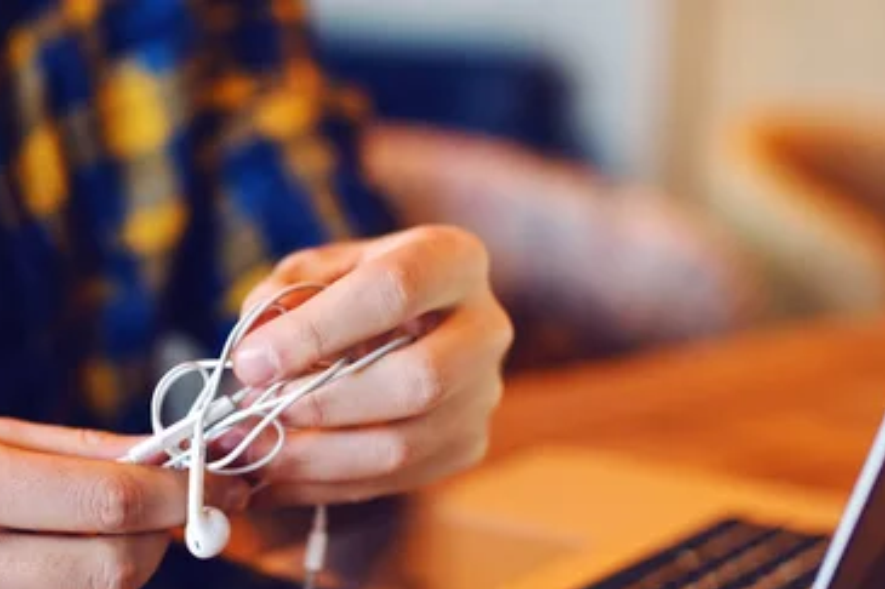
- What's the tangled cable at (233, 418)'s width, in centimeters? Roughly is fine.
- 9cm
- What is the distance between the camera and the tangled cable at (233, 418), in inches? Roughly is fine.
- 44in
